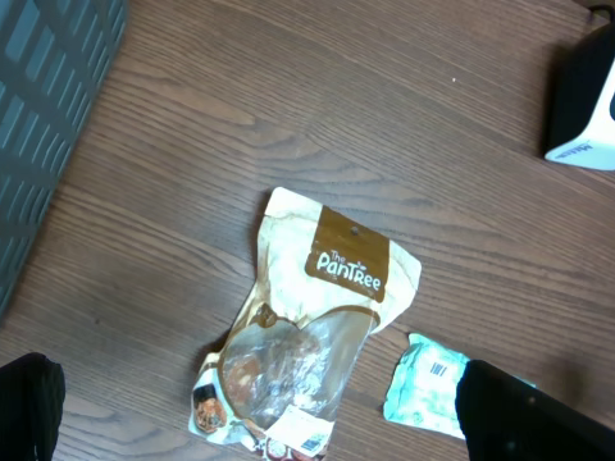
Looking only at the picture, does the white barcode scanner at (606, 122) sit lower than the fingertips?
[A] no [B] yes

A

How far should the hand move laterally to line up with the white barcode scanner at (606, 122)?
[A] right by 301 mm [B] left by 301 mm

A

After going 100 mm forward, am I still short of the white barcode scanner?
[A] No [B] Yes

B

